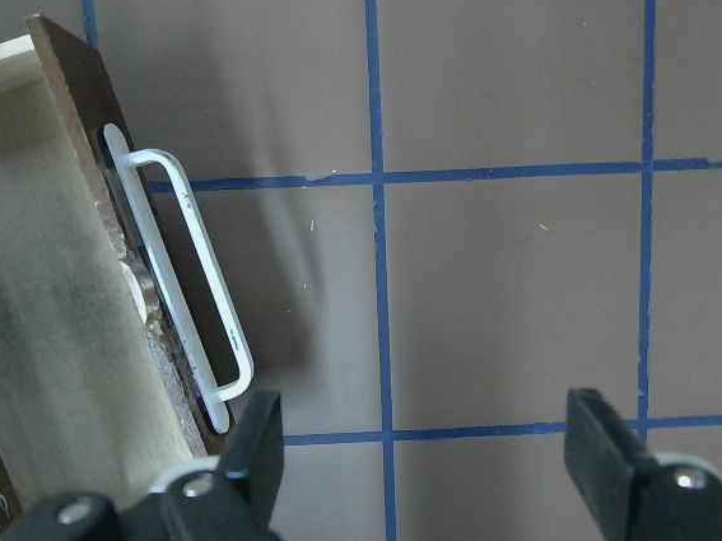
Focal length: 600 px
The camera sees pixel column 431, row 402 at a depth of 54.5 cm.
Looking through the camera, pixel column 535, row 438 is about 54.8 cm away.
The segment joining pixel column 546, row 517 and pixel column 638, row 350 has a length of 18.0 cm.
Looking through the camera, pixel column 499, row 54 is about 50.3 cm away.
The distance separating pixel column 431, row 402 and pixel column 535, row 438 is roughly 10.4 cm.
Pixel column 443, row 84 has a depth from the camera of 50.7 cm.
